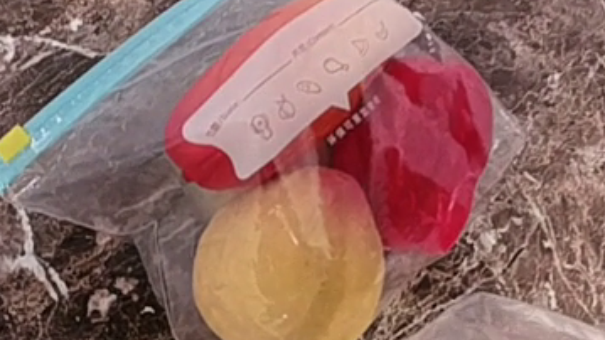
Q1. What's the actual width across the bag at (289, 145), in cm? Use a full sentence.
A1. The true width of the bag at (289, 145) is 16.7 cm.

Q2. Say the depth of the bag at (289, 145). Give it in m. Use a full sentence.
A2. The bag at (289, 145) has a depth from the camera of 0.201 m.

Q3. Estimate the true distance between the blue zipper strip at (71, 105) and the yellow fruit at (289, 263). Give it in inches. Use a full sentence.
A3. A string stretched from the blue zipper strip at (71, 105) to the yellow fruit at (289, 263) would measure 4.3 in.

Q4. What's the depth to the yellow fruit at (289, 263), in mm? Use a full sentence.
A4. The estimated depth of the yellow fruit at (289, 263) from the camera is 201 mm.

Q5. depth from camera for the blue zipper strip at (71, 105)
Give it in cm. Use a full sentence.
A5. The z-distance from the camera to the blue zipper strip at (71, 105) is 22.0 cm.

